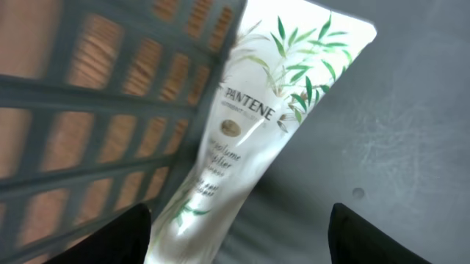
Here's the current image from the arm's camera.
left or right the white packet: Right.
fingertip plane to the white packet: 73mm.
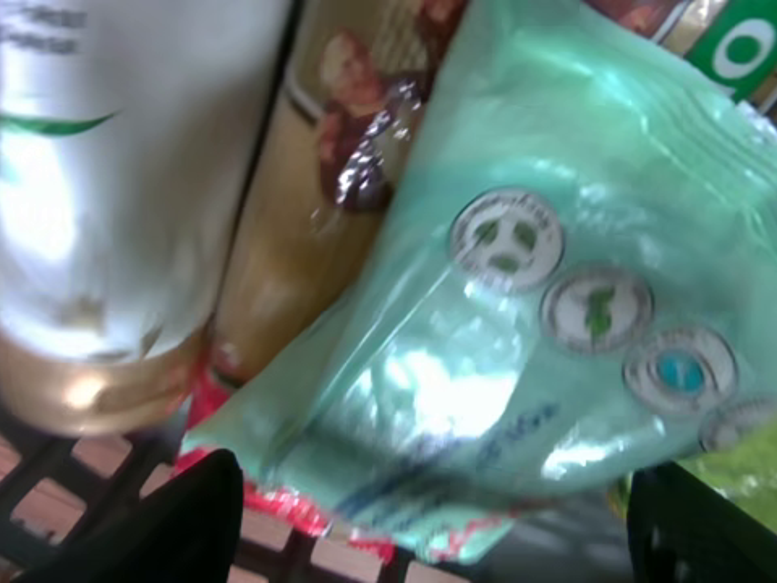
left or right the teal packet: Right.
